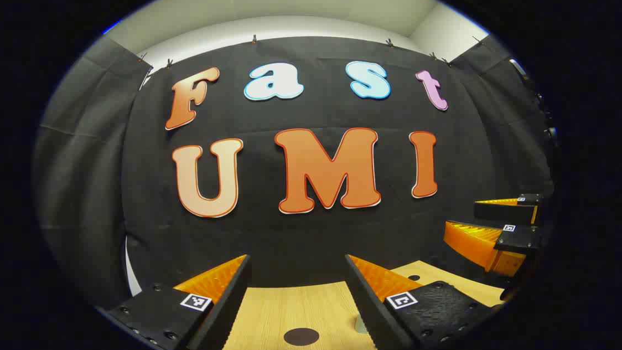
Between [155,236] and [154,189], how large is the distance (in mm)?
255

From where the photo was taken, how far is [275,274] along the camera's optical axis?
1.933ft

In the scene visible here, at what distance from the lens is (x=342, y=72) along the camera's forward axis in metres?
0.749

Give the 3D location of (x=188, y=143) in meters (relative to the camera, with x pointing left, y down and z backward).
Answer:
(0.520, -0.161, -0.620)

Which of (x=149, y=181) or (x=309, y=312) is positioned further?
(x=149, y=181)

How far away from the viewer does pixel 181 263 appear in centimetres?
53.8

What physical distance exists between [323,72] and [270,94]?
0.291m

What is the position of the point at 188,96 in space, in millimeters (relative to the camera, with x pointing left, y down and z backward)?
(636, -486, -684)

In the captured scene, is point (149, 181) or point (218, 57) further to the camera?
point (218, 57)

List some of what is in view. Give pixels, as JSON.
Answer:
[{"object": "dark round coaster", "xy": [301, 336]}]

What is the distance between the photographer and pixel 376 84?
741 mm

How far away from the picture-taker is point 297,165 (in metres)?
0.625

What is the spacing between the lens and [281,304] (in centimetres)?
44.0

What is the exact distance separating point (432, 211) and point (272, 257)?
0.701 meters

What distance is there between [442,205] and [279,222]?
72.5 centimetres

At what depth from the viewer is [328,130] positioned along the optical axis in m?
0.669

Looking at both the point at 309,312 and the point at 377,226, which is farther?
the point at 377,226

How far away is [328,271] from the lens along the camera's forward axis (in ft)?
2.042
